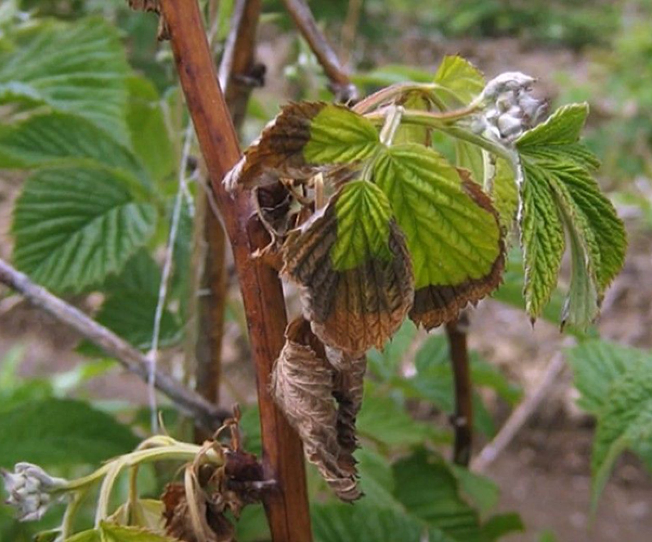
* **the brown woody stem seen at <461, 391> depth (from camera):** 59 cm.
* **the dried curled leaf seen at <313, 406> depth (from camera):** 31 cm.
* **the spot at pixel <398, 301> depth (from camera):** 30 cm.
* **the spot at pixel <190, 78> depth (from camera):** 32 cm.
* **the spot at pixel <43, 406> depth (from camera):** 54 cm.
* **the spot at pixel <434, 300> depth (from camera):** 31 cm.
